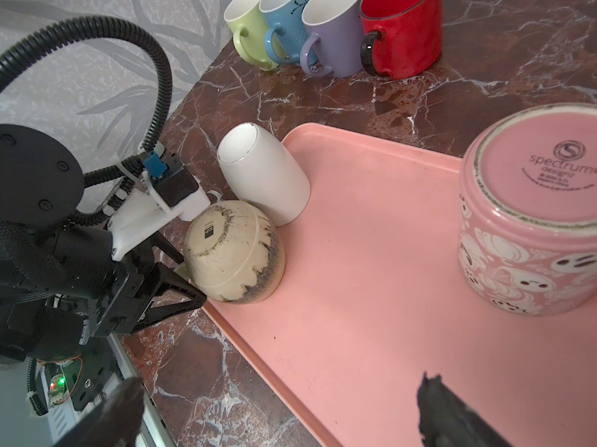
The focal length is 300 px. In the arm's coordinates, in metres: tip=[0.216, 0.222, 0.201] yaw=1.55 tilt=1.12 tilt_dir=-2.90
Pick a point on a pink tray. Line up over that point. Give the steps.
Pink tray: pixel (373, 315)
Spot straight below the gripper: (392, 419)
Offset right in the image ≈ -0.003 m
Offset up in the image ≈ 0.076 m
Image right, in the arm's axes = (cos(yaw), sin(yaw)) = (cos(1.55), sin(1.55)) = (0.021, 1.000)
Image up, in the arm's axes = (-sin(yaw), cos(yaw)) = (-1.000, 0.021)
Move = offset right × image right + offset up × image up = -0.003 × (0.021, 1.000) + 0.076 × (-1.000, 0.021) = (-0.076, -0.001) m
New position = tip + move = (0.216, 0.222) + (-0.076, -0.001) = (0.140, 0.221) m
Length of the move = √((-0.076)² + (-0.001)²) = 0.076 m
Lined up before moving (within 0.02 m)? 0.076 ≥ 0.02, so no
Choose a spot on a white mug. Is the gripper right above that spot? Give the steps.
White mug: pixel (268, 181)
Spot straight below the gripper: (392, 419)
Offset right in the image ≈ -0.076 m
Offset up in the image ≈ 0.201 m
Image right, in the arm's axes = (cos(yaw), sin(yaw)) = (cos(1.55), sin(1.55)) = (0.021, 1.000)
Image up, in the arm's axes = (-sin(yaw), cos(yaw)) = (-1.000, 0.021)
Move = offset right × image right + offset up × image up = -0.076 × (0.021, 1.000) + 0.201 × (-1.000, 0.021) = (-0.203, -0.072) m
New position = tip + move = (0.216, 0.222) + (-0.203, -0.072) = (0.013, 0.150) m
Length of the move = √((-0.203)² + (-0.072)²) = 0.215 m
Lined up (within 0.02 m)? 0.215 ≥ 0.02, so no
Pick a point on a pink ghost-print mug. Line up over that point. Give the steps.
Pink ghost-print mug: pixel (571, 174)
Spot straight below the gripper: (392, 419)
Offset right in the image ≈ 0.127 m
Offset up in the image ≈ 0.094 m
Image right, in the arm's axes = (cos(yaw), sin(yaw)) = (cos(1.55), sin(1.55)) = (0.021, 1.000)
Image up, in the arm's axes = (-sin(yaw), cos(yaw)) = (-1.000, 0.021)
Move = offset right × image right + offset up × image up = 0.127 × (0.021, 1.000) + 0.094 × (-1.000, 0.021) = (-0.091, 0.129) m
New position = tip + move = (0.216, 0.222) + (-0.091, 0.129) = (0.125, 0.351) m
Length of the move = √((-0.091)² + 0.129²) = 0.158 m
Lined up before moving (within 0.02 m)? 0.158 ≥ 0.02, so no
